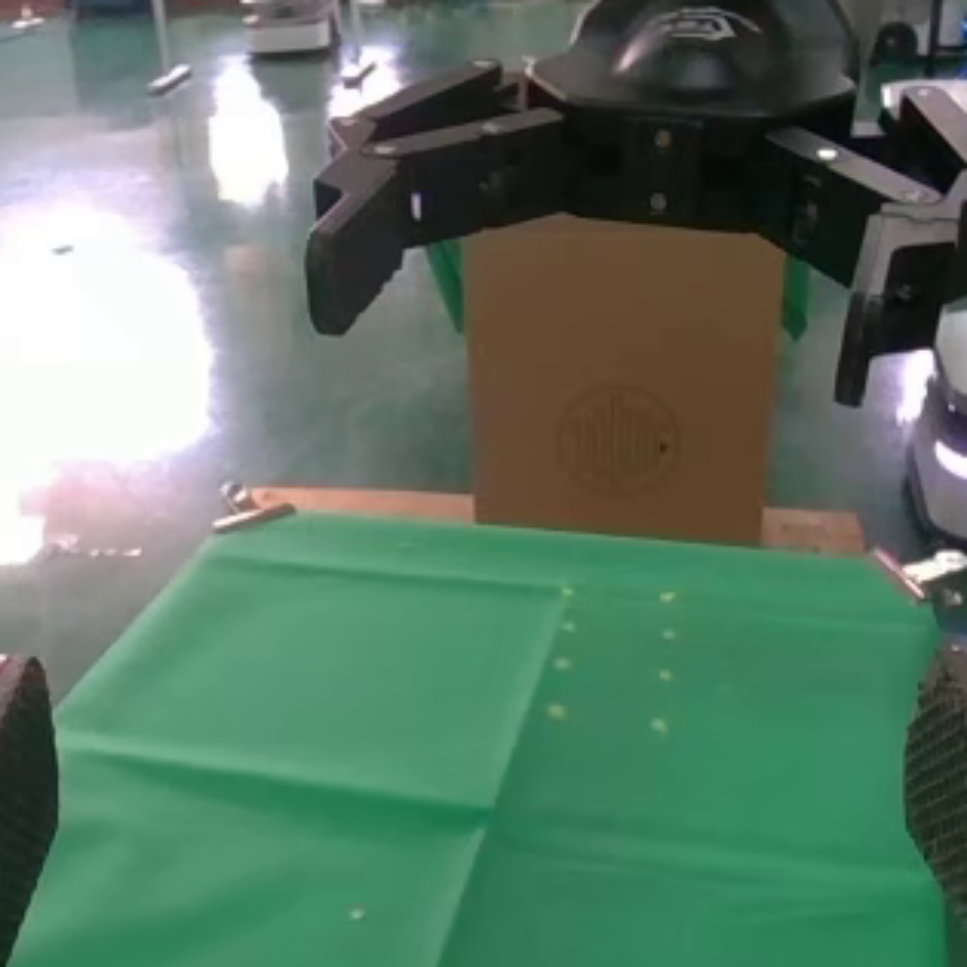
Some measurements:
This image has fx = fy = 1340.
How far back from the lens is the round stamp?
[1] 1.5m
[2] 5.1m
[3] 2.7m
[1]
Would a ruler show the round stamp as wider than 0.2m?
[1] No
[2] Yes
[1]
